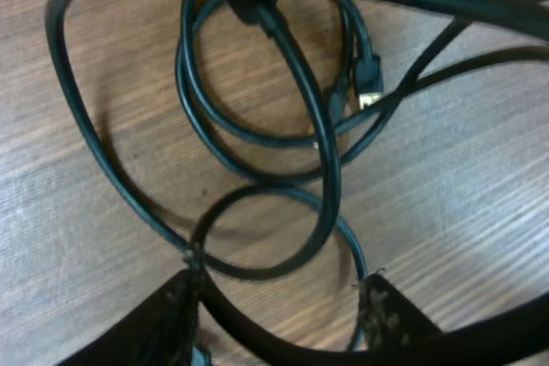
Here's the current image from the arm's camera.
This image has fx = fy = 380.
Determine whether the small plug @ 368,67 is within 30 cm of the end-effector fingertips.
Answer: yes
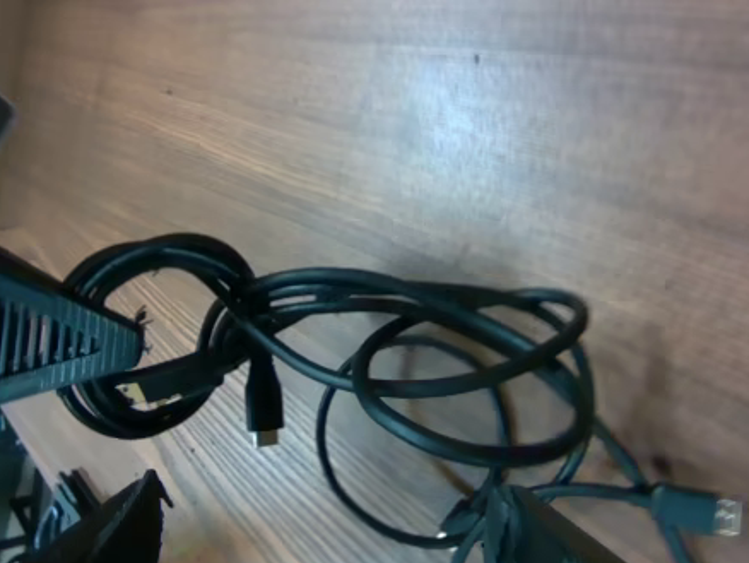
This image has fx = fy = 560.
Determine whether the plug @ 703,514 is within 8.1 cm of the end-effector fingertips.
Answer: no
